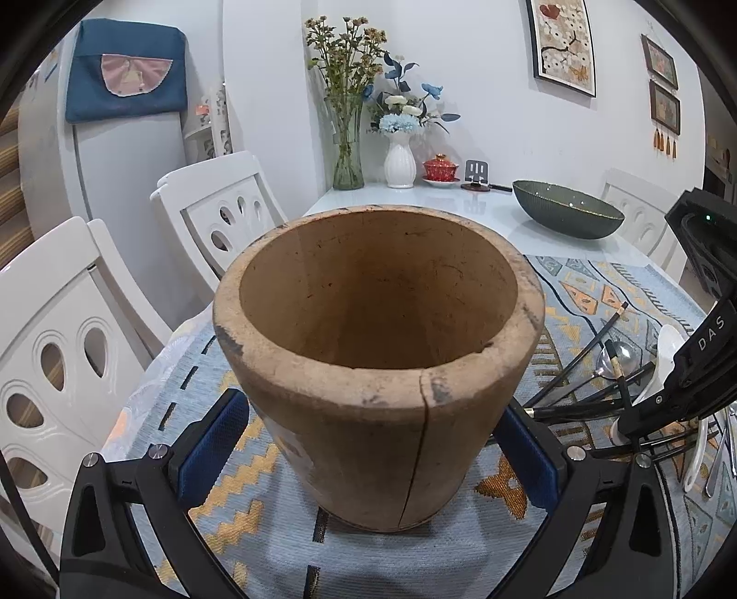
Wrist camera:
Give the 3D distance separating the point at (349, 119) and the point at (220, 331). No need to be exact. Write numbers in words. Thirty-four inches
Give the 3D distance separating the point at (500, 501) and the point at (502, 282). No need to be exact. Write numbers in words. Five inches
Give the 3D distance separating the point at (382, 78) and the point at (501, 281). No need to be exact. Write numbers in words. Thirty-six inches
Tell me which of the point at (500, 501) and the point at (220, 331) sits nearer to the lens. The point at (220, 331)
Tell me the distance from the viewpoint to the point at (312, 313). No need to be exact. Write numbers in words. Five inches
How far back from the lens is the point at (382, 78)? No need to be exact. Write numbers in words. Twenty-six inches
What's the depth of the point at (501, 281) in this frame? No need to be exact. Write numbers in words. Three inches
